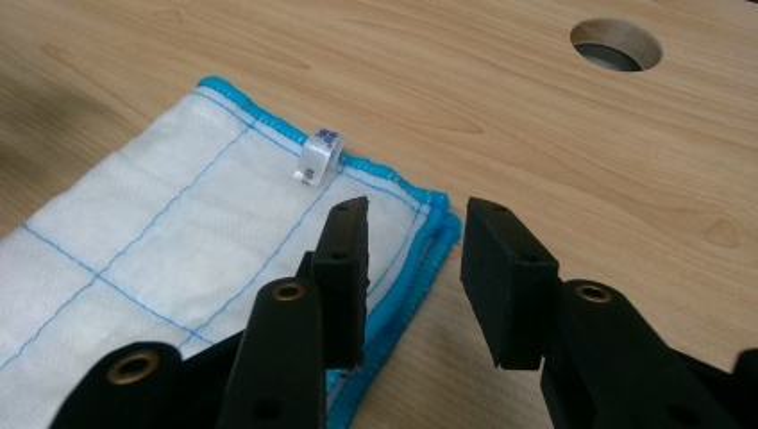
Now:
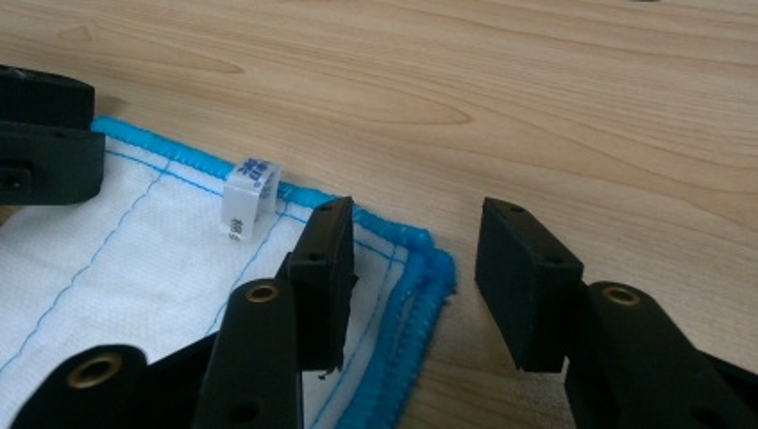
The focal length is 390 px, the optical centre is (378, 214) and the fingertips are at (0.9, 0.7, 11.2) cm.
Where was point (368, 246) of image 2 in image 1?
[403, 199]
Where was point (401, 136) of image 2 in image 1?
[429, 134]
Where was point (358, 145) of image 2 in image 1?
[397, 136]
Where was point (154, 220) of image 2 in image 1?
[244, 160]
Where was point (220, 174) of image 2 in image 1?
[294, 137]
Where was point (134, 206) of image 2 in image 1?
[228, 147]
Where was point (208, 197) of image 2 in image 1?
[283, 152]
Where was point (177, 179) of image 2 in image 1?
[261, 134]
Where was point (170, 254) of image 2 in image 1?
[256, 186]
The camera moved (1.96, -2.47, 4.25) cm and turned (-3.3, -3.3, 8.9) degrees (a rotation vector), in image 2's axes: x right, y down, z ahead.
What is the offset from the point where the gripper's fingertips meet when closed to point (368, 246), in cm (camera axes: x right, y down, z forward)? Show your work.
Match in image 1: (403, 199)
Lens distortion: small
Corrected for the turn = (403, 199) rotated by (3.3, 3.3, -8.9) degrees = (421, 171)
Disparity in y = 171 - 246 = -75 px
Pixels from centre = 171 - 214 = -43 px
Depth = (focal length * move down - pixels from centre * move ahead) / disparity = (390 * (-2.47) - (-43) * 4.25) / (-75) = (-963.3 - (-182.75)) / (-75) = -780.55 / (-75) = 10.4 cm
Right of the camera = (x - centre x) * depth / focal length = (368 - 378) * 10.4 / 390 = -0.3 cm
Down from the camera = (y - centre y) * depth / focal length = (246 - 214) * 10.4 / 390 = 0.9 cm
From the fingertips = (right, down, depth) - fingertips = (-0.3, 0.9, 10.4) - (0.9, 0.7, 11.2) = (-1.2, 0.2, -0.8) cm
Between the fingers? yes
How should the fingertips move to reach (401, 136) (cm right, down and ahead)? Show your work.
Match in image 1: (429, 134)
Lens distortion: small
Corrected for the turn = (429, 134) rotated by (3.3, 3.3, -8.9) degrees = (438, 101)
Disparity in x = 438 - 401 = 37 px
Pixels from centre = 438 - 378 = 60 px
Depth = (focal length * move right - pixels from centre * move ahead) / disparity = (390 * 1.96 - 60 * 4.25) / 37 = (764.4 - 255) / 37 = 509.4 / 37 = 13.8 cm
Right of the camera = (x - centre x) * depth / focal length = (401 - 378) * 13.8 / 390 = 0.8 cm
Down from the camera = (y - centre y) * depth / focal length = (136 - 214) * 13.8 / 390 = -2.8 cm
From the fingertips = (right, down, depth) - fingertips = (0.8, -2.8, 13.8) - (0.9, 0.7, 11.2) = (-0.1, -3.5, 2.6) cm
Between the fingers? no
